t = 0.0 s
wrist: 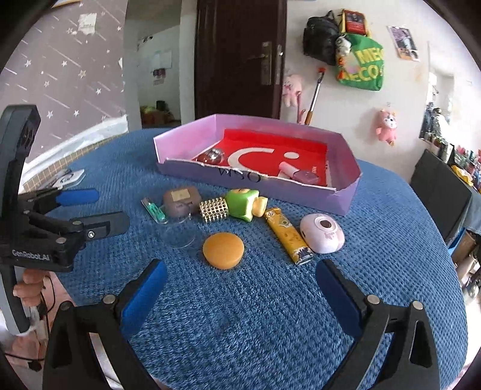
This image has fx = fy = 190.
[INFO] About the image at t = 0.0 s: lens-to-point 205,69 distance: 106.8 cm
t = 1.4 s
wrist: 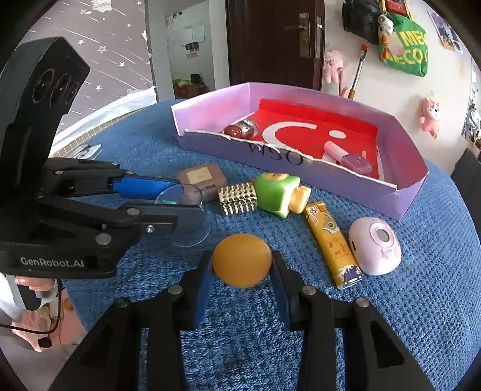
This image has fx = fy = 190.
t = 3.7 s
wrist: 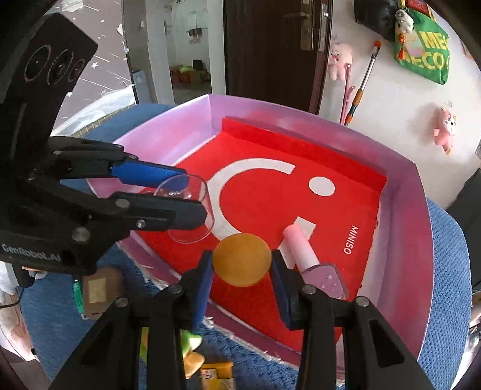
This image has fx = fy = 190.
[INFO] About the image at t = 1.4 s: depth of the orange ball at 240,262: 11.2 cm
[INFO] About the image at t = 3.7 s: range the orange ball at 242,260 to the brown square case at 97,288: 13.2 cm
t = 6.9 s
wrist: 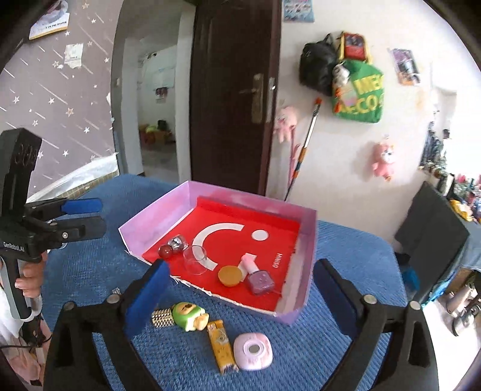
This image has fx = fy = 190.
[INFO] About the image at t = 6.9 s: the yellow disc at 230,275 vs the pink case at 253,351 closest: the pink case
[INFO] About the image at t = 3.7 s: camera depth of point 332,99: 85.1 cm
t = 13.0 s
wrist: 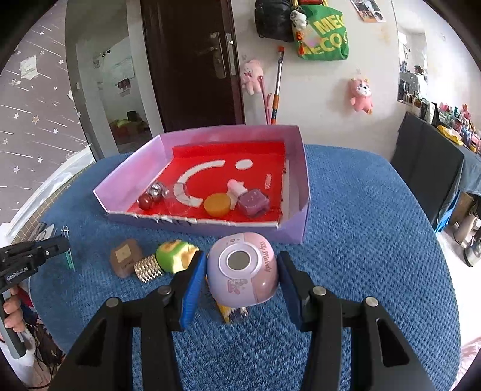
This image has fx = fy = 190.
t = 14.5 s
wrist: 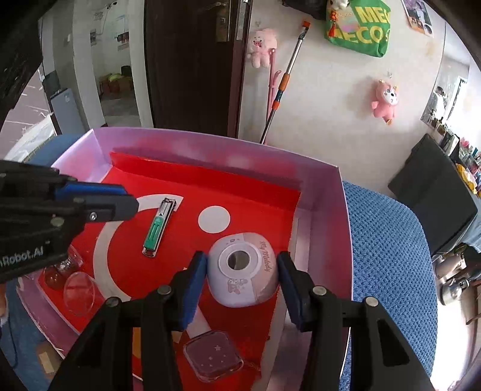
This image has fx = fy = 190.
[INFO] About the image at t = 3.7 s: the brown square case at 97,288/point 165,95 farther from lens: point 165,95
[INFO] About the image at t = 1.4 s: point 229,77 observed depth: 122.7 cm
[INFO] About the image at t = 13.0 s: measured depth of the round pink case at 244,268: 10.6 cm
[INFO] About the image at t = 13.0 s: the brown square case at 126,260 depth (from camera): 19.0 cm
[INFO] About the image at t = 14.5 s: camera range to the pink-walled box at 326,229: 13.9 cm
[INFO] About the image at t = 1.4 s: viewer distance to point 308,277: 12.0 cm
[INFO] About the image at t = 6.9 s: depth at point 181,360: 16.8 cm
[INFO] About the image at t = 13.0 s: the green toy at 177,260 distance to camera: 17.4 cm
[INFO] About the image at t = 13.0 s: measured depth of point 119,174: 28.5 cm
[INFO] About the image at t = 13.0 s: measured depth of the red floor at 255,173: 32.4 cm
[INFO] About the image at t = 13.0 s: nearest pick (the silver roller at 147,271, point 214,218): the silver roller at 147,271
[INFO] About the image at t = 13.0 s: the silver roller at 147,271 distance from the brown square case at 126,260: 4.0 cm
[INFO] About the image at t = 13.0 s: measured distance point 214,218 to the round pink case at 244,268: 15.2 cm
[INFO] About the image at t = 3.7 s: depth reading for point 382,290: 12.0 cm
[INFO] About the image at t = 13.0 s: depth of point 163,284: 18.4 cm
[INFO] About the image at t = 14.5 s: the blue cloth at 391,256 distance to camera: 17.4 cm
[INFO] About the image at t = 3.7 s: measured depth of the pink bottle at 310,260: 13.2 cm
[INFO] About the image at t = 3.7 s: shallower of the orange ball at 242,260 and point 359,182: the orange ball at 242,260
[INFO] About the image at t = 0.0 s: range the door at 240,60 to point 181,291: 117.2 cm
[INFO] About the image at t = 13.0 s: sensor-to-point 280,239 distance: 20.2 cm
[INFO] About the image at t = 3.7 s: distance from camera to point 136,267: 14.8 cm
